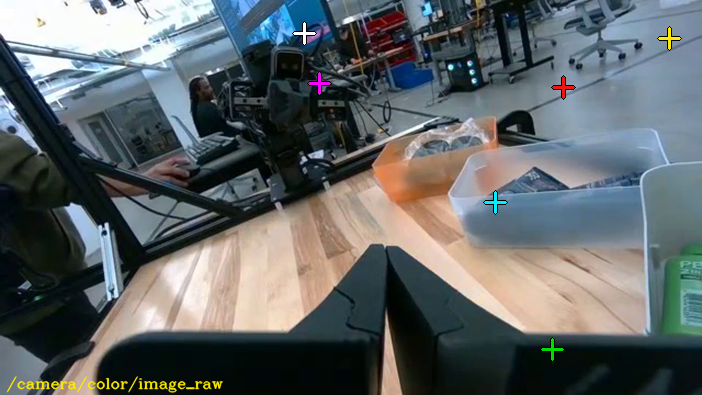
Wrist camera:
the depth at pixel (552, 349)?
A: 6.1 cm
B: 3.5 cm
B
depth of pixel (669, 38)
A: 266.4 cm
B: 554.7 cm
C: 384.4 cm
C
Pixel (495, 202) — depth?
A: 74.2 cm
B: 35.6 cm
B
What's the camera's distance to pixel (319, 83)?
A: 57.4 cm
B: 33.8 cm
A
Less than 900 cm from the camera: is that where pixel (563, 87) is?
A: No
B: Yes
B
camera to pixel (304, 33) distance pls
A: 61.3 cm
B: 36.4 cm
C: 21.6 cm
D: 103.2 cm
D
